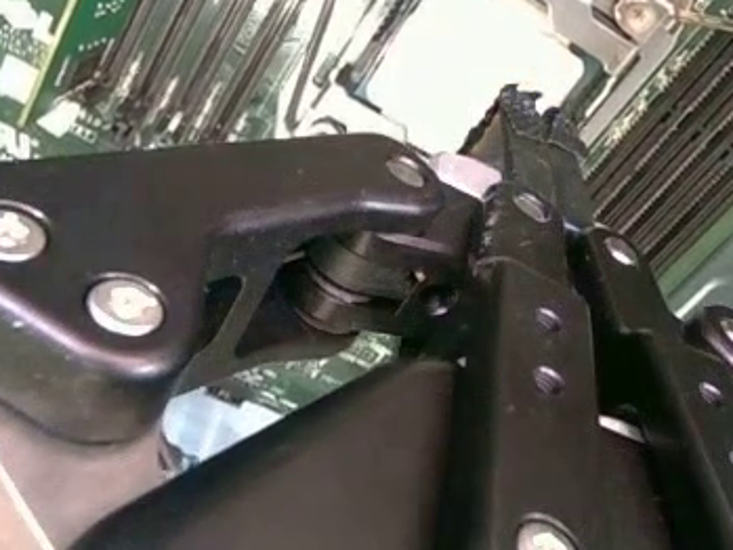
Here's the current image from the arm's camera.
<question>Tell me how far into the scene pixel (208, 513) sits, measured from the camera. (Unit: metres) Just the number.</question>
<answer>0.063</answer>
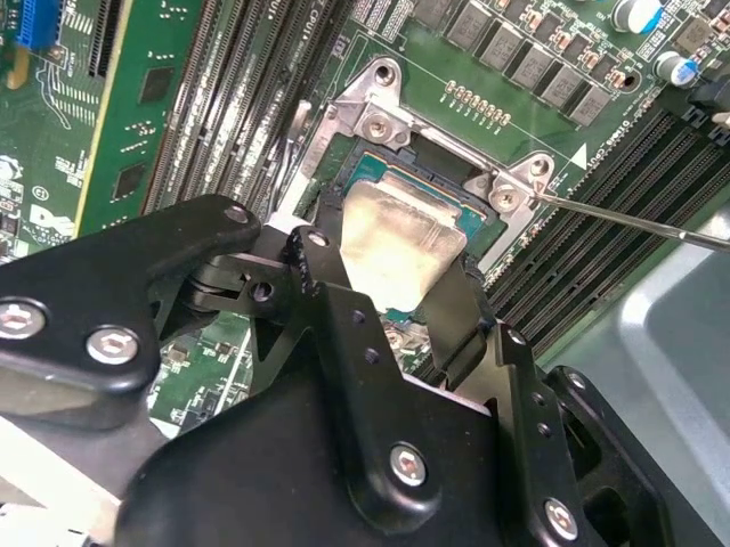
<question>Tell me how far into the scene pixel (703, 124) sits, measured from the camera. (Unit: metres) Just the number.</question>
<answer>0.121</answer>
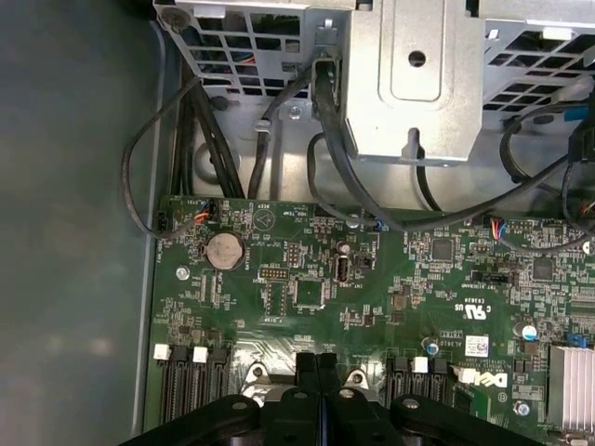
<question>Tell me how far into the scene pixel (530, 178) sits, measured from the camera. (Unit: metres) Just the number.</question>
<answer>0.195</answer>
